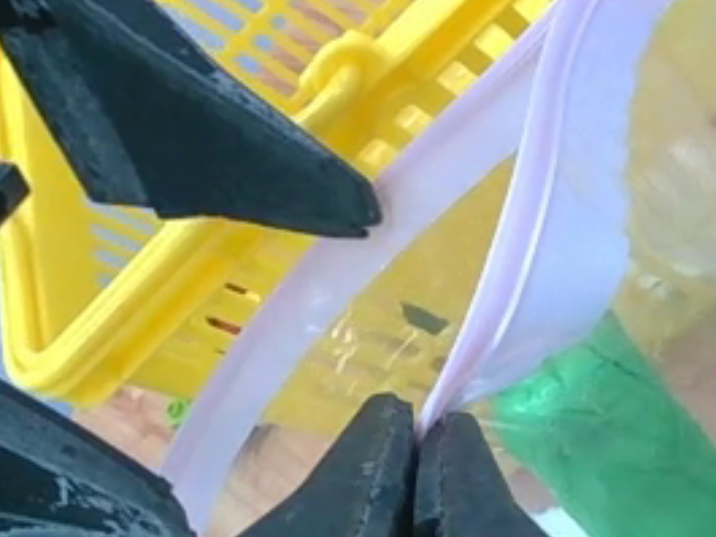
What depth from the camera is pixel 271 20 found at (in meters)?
0.638

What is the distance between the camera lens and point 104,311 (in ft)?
1.160

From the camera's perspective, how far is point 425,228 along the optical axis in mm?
236

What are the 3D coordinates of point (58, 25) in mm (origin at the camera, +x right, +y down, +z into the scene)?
(-59, -48, 238)

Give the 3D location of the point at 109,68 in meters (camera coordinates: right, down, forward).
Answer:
(-0.049, -0.040, 0.241)

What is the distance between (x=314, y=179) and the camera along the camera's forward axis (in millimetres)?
238

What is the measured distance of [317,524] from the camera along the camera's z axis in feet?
0.329

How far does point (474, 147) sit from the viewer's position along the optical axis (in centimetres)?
22.6

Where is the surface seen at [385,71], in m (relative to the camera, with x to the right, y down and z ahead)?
(0.008, -0.054, 0.321)

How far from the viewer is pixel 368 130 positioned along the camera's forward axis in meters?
0.334

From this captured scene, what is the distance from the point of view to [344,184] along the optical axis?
236 mm

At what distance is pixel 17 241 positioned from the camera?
424 mm
